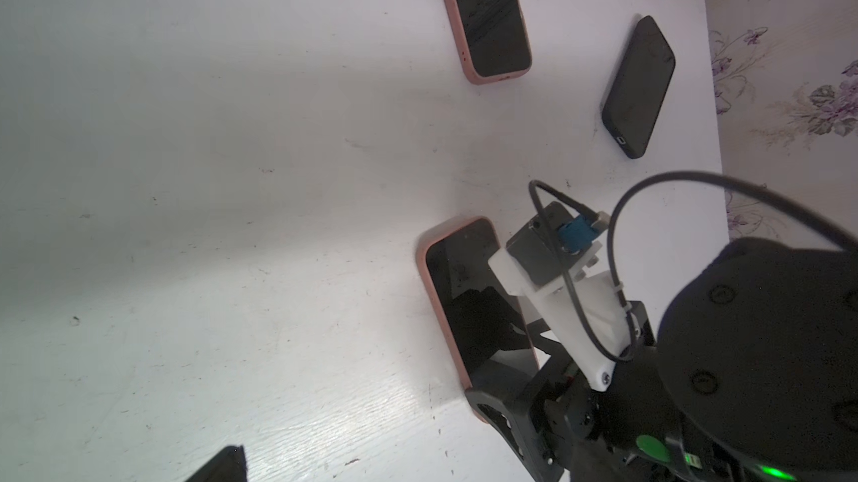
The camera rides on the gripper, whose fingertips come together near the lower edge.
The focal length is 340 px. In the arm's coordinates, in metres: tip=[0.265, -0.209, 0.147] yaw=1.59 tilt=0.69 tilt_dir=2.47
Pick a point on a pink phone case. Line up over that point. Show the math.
Pink phone case: pixel (473, 76)
Going straight down, the gripper lands at: (313, 364)
Error right in the picture ≈ 0.125 m
Error up in the picture ≈ 0.208 m
Picture right, in the arm's axes = (cos(yaw), sin(yaw)) = (cos(1.59), sin(1.59)) = (-0.019, 1.000)
Picture up, in the arm's axes = (-sin(yaw), cos(yaw)) = (-1.000, -0.019)
Move = error right × picture right + error up × picture up = 0.125 × (-0.019, 1.000) + 0.208 × (-1.000, -0.019) = (-0.210, 0.121) m
Goal = tip + move = (0.265, -0.209) + (-0.210, 0.121) = (0.055, -0.088) m
Distance to move = √((-0.210)² + 0.121²) = 0.242 m
Lined up already (within 0.02 m)? 0.242 ≥ 0.02, so no
